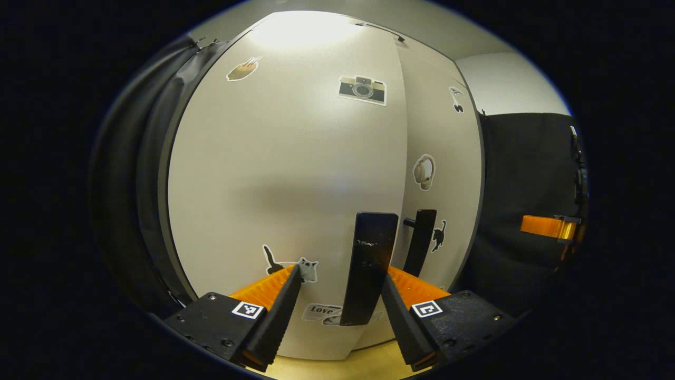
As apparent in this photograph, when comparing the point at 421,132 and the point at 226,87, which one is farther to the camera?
the point at 421,132

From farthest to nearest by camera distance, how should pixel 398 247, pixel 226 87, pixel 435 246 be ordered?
pixel 435 246
pixel 398 247
pixel 226 87

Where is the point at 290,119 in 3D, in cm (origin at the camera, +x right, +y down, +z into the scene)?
(-4.1, -7.2, 12.8)

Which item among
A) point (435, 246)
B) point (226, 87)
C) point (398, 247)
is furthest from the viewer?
point (435, 246)

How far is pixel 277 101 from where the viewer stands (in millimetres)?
124

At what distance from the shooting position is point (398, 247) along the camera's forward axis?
18.4 centimetres

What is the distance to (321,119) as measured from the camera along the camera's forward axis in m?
0.133

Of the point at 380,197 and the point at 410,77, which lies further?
the point at 410,77

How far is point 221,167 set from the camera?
11.9cm

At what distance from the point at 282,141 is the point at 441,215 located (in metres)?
0.230

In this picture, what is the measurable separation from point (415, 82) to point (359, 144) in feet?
0.613

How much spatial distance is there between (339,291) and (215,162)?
0.185 m

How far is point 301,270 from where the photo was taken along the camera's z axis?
0.457 ft

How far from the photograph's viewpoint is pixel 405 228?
0.606ft

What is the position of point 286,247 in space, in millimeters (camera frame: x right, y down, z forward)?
(-45, 54, 135)

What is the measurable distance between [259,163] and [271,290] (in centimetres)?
11.1

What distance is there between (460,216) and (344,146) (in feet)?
0.770

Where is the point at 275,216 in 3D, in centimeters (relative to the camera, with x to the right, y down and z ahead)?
(-5.2, 2.2, 13.2)

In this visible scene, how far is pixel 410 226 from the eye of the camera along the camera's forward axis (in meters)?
0.177

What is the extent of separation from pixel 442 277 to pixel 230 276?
1.102ft

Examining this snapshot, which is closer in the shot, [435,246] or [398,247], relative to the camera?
[398,247]

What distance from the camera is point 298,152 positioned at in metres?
0.132

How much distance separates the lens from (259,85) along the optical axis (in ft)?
0.389
